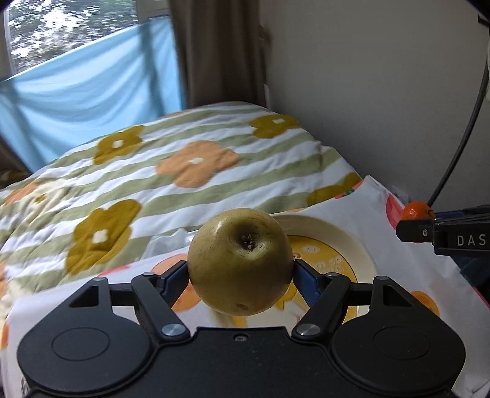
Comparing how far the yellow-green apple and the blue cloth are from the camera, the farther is the blue cloth.
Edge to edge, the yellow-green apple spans 2.4 in.
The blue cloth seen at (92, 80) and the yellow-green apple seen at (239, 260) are 58.6 in apart.
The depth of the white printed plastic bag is 13.2 in.
